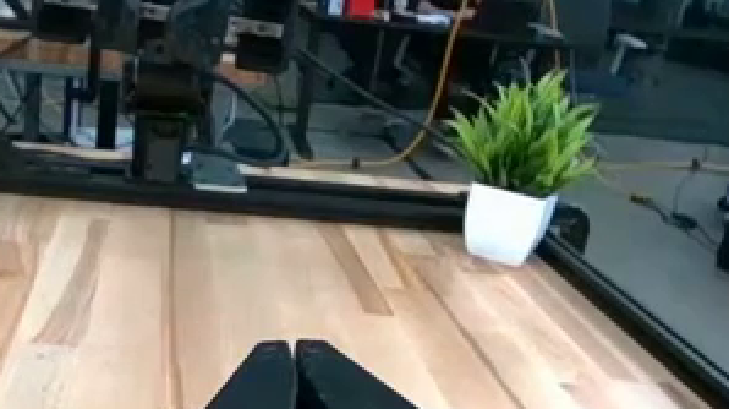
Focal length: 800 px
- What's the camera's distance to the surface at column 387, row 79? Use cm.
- Approximately 470.2 cm.
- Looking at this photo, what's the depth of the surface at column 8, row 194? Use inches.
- 27.5 in, roughly.
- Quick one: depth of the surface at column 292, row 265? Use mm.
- Roughly 661 mm from the viewpoint.
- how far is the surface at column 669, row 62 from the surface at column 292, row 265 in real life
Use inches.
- I get 195.5 in.
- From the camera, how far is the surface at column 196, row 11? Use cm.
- Estimated at 53.4 cm.
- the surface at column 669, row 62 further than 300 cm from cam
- yes
